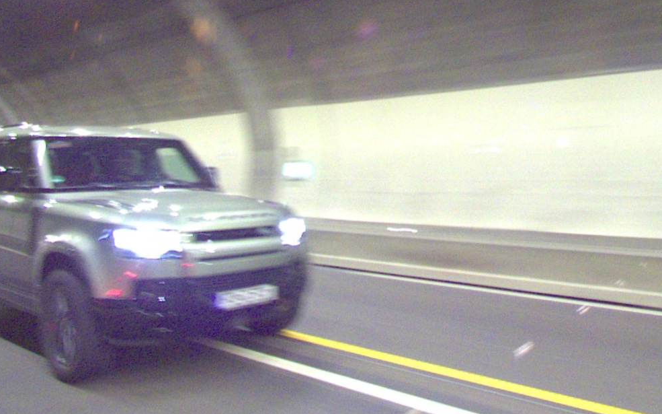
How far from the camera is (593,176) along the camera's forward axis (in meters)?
12.5

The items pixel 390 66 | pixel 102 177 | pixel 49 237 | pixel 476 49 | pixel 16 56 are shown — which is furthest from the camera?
pixel 16 56

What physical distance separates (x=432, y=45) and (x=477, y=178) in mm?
2990

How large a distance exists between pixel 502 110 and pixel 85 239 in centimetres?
978

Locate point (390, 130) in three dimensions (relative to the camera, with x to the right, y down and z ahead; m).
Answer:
(1.49, -1.80, 16.19)

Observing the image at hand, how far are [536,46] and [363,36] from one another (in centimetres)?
433

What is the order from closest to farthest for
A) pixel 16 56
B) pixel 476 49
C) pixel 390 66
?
1. pixel 476 49
2. pixel 390 66
3. pixel 16 56

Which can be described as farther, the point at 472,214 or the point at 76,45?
the point at 76,45

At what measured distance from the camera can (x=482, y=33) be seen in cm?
1327

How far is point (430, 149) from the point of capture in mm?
15366

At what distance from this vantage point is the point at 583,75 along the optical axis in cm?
1225

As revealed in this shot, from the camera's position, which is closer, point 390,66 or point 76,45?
point 390,66

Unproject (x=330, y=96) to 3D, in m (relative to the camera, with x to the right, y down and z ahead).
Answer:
(0.02, -2.78, 17.30)

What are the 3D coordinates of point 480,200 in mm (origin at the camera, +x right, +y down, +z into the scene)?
(3261, -126, 14330)

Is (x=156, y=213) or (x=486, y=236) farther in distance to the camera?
(x=486, y=236)

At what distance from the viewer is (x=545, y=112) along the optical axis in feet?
42.9

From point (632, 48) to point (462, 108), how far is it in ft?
13.2

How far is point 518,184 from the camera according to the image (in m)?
13.7

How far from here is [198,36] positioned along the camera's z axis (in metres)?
19.1

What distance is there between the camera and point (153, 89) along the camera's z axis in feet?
75.4

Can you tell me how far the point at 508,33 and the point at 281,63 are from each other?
693 cm

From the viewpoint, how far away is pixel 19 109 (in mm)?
31823

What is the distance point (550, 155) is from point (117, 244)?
30.8 feet
